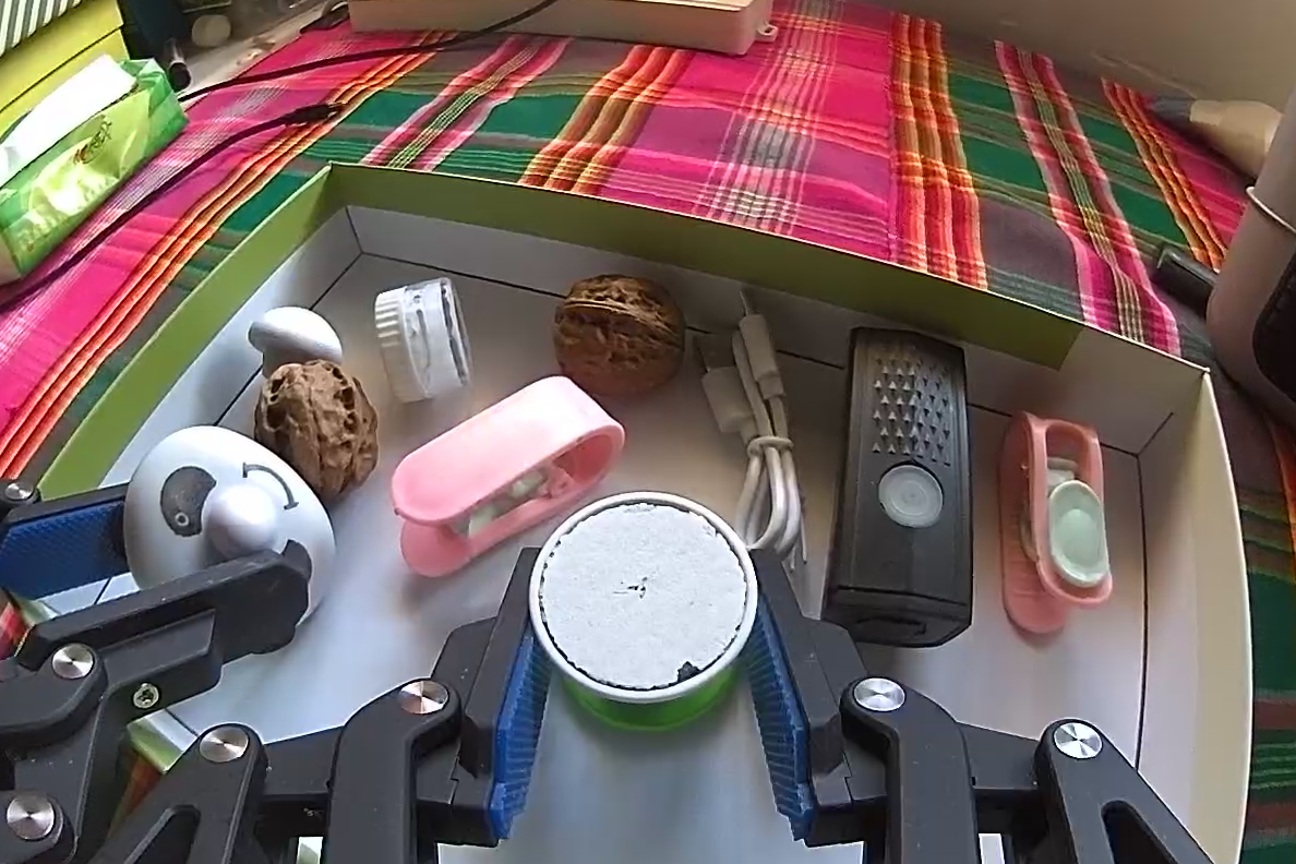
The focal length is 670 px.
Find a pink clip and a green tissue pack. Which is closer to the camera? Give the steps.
Pink clip: pixel (511, 468), depth ≈ 12.0 cm
Green tissue pack: pixel (104, 143), depth ≈ 22.9 cm
Depths: 12.0 < 22.9
Answer: pink clip
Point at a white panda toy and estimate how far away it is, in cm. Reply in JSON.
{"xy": [207, 498], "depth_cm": 10.3}
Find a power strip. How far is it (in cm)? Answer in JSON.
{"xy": [716, 10], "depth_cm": 28.2}
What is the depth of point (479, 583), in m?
0.13
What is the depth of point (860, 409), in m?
0.13
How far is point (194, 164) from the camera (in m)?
0.24
